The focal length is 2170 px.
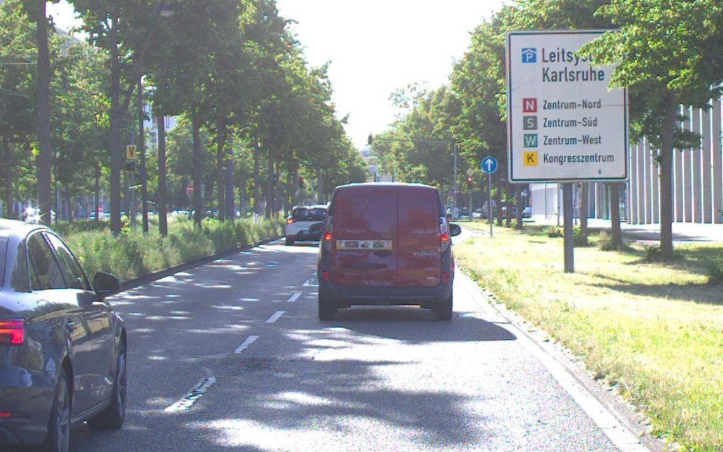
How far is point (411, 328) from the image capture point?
25232 millimetres

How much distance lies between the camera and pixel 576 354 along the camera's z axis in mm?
20376

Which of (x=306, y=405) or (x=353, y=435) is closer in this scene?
(x=353, y=435)

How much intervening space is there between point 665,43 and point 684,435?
23.7m

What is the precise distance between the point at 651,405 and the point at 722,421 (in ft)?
7.01

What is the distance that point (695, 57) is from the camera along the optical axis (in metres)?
36.3

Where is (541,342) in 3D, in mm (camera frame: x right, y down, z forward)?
(1887, 1216, 22671)

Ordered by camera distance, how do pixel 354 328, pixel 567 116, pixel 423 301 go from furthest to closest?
pixel 567 116, pixel 423 301, pixel 354 328

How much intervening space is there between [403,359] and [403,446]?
23.2 ft

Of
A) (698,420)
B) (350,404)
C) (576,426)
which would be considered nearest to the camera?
(698,420)

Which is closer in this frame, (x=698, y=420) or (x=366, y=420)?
(x=698, y=420)

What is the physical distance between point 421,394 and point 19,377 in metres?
6.50

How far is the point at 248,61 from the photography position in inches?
2263

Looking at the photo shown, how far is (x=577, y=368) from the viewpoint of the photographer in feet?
61.5

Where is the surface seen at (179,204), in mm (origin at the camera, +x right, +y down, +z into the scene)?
(-4841, -575, 57778)

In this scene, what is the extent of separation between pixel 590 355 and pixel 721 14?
16291 mm

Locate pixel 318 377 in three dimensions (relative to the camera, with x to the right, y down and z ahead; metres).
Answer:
(-0.36, 1.27, 18.20)

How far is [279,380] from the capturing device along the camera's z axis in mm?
18013

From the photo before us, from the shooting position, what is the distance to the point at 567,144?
42813 millimetres

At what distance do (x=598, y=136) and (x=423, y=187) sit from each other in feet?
53.6

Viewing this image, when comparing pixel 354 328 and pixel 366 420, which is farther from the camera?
pixel 354 328

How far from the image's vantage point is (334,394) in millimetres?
16682

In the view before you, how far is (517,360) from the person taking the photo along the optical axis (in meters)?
19.9
